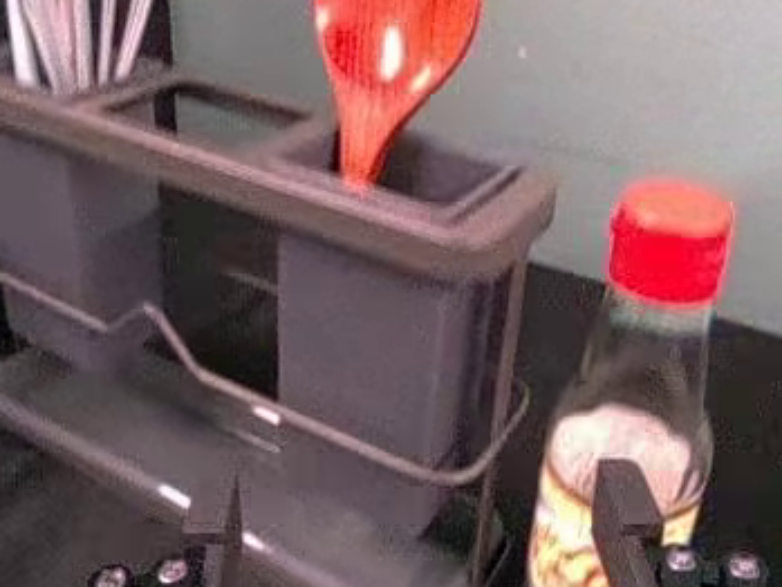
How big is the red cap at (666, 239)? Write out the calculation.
Real size: about 2.8 cm
Edges: (612, 231), (727, 250)
Size in pixels = sqrt((727 - 612)^2 + (250 - 231)^2) = 117 px
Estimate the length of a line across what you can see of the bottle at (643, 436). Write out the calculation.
Real size: about 4.5 cm
Edges: (556, 413), (711, 455)
Size in pixels = sqrt((711 - 556)^2 + (455 - 413)^2) = 161 px
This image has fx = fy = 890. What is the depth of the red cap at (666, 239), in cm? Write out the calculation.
Distance = focal length * real size / size in pixels = 890 * 2.8 / 117 = 21.3 cm
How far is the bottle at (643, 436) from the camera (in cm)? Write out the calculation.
Distance = focal length * real size / size in pixels = 890 * 4.5 / 161 = 24.9 cm
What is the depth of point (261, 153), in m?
0.269
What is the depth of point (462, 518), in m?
0.337
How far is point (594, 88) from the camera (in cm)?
79.6
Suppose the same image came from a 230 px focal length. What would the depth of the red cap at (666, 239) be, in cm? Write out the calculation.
Distance = focal length * real size / size in pixels = 230 * 2.8 / 117 = 5.5 cm
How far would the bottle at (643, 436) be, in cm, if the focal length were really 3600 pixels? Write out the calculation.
Distance = focal length * real size / size in pixels = 3600 * 4.5 / 161 = 100.6 cm
